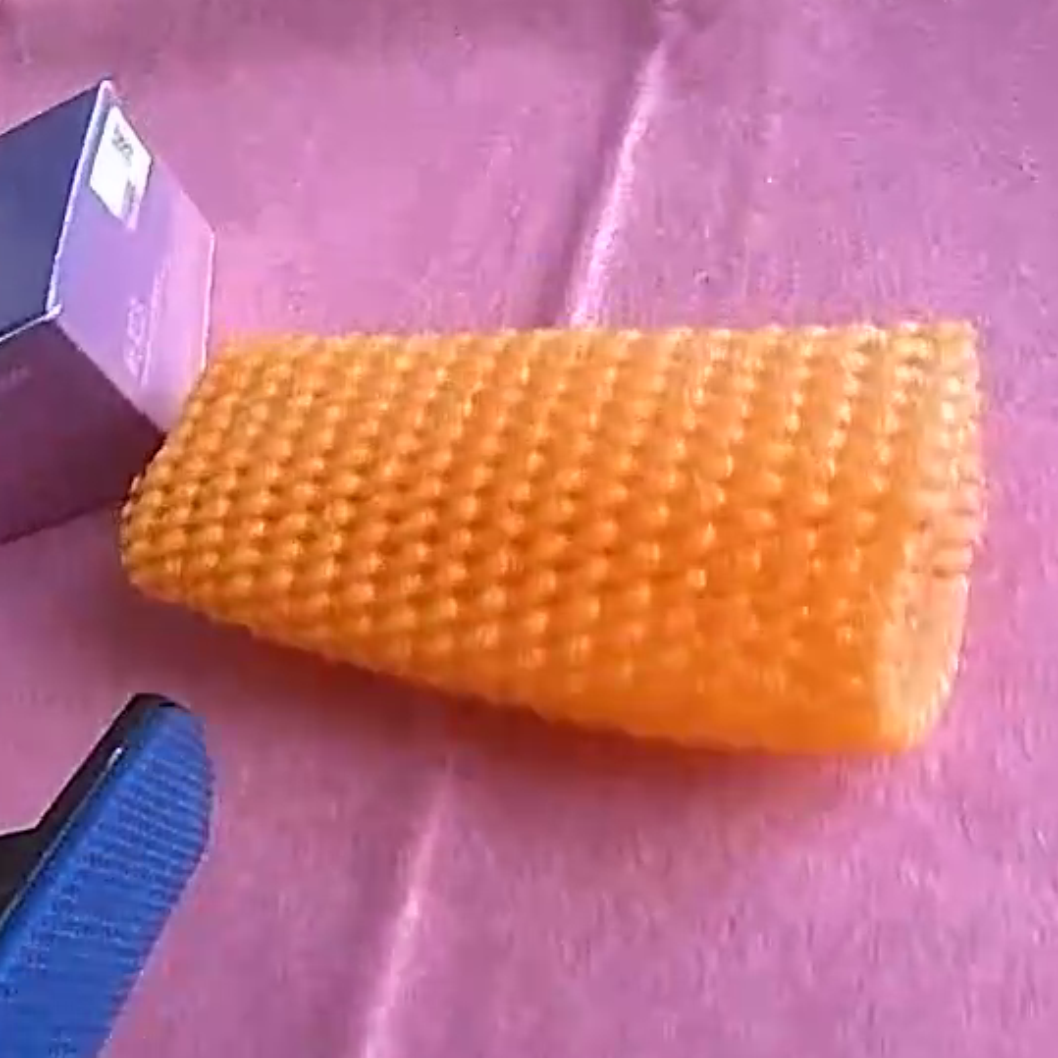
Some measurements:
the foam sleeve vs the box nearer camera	The foam sleeve
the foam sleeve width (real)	63 millimeters
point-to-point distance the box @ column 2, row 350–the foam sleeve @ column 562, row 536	117 millimeters
